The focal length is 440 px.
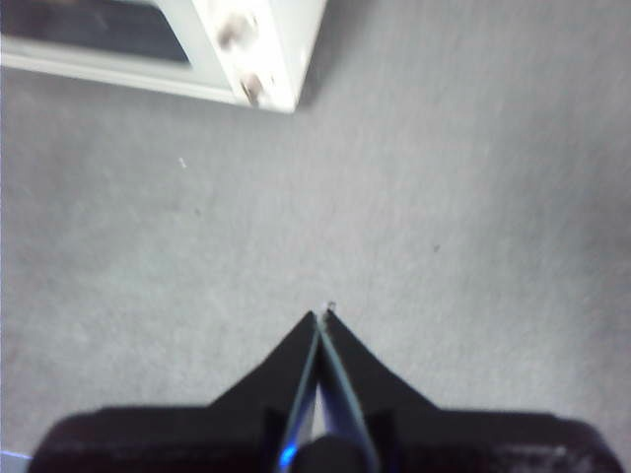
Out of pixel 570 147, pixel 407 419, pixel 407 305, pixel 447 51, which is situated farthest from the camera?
pixel 447 51

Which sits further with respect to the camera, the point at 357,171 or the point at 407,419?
the point at 357,171

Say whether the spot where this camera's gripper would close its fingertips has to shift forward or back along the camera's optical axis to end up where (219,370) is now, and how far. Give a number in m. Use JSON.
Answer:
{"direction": "forward", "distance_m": 0.289}

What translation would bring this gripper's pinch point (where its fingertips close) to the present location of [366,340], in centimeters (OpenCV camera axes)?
(4.1, 7.4, 28.6)

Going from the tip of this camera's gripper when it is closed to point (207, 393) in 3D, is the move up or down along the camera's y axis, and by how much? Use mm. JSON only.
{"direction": "down", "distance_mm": 123}

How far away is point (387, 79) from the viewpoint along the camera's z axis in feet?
1.618

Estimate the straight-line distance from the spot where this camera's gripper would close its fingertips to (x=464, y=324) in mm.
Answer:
318

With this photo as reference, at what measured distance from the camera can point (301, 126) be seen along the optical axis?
1.594ft

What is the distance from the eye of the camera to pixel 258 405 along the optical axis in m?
0.077

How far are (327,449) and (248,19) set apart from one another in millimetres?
336

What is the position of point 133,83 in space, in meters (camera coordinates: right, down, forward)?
(-0.207, -0.166, 0.487)

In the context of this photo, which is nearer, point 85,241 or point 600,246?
point 600,246

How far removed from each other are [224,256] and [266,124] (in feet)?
0.505

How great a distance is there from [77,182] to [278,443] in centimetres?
49.9

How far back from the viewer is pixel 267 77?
1.347ft

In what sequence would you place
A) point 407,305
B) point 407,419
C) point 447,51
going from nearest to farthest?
point 407,419
point 407,305
point 447,51

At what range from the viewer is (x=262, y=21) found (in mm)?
342

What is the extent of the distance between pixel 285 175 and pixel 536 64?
0.297 m

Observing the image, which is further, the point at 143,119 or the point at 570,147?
the point at 143,119

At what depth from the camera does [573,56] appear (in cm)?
48.2

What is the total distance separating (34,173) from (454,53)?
48.3cm

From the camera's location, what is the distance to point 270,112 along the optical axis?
0.494 meters

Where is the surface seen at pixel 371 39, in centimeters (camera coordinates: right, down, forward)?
(5.5, -22.3, 51.0)

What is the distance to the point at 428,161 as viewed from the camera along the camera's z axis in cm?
46.3

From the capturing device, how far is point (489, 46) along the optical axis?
49.4 centimetres

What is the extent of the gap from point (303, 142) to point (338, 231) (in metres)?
0.108

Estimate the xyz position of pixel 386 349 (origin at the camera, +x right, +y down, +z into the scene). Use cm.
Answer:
(6.0, 10.7, 41.6)
